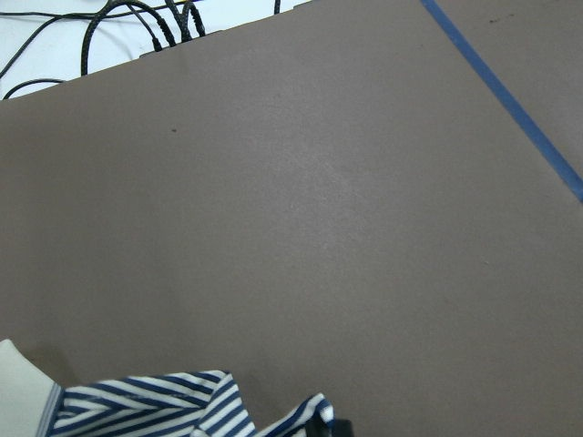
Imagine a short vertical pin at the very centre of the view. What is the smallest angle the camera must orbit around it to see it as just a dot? Approximately 27°.
